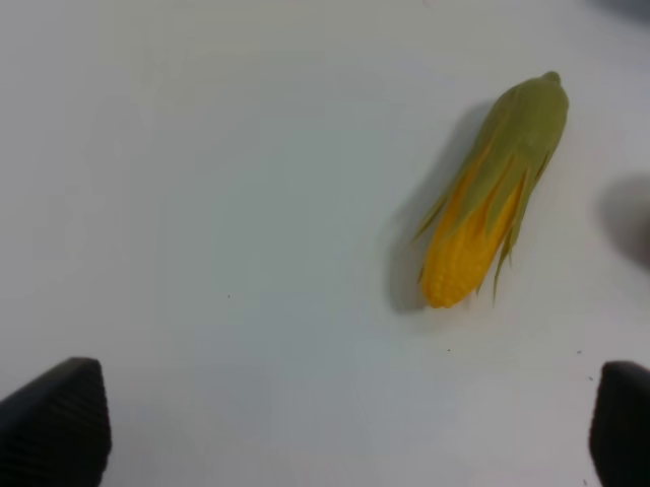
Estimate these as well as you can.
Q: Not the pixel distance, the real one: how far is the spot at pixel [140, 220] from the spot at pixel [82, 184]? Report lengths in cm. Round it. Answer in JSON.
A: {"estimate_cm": 4}
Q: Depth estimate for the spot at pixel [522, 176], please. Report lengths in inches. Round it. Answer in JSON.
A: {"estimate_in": 11}
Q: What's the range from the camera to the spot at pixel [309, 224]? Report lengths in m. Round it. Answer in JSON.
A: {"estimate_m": 0.33}
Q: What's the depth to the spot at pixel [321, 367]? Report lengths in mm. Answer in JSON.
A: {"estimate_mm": 302}
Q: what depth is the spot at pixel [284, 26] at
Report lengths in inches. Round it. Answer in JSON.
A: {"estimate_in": 15}
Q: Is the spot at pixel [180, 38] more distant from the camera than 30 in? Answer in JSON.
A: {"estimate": false}
